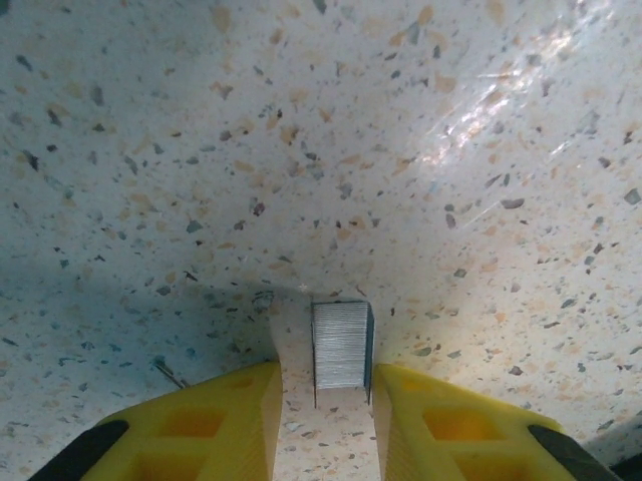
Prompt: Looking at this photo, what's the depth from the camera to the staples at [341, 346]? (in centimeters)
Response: It's roughly 8.8 cm from the lens.

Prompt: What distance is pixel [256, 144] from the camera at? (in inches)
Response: It's about 2.6 in away.

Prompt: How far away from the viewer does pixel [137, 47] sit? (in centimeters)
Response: The camera is 5.7 cm from pixel [137, 47].

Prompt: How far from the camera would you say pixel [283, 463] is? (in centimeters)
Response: Pixel [283, 463] sits about 10.9 cm away.

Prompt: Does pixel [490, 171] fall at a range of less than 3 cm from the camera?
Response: no

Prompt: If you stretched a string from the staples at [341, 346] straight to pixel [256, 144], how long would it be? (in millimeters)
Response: Close to 48 mm.

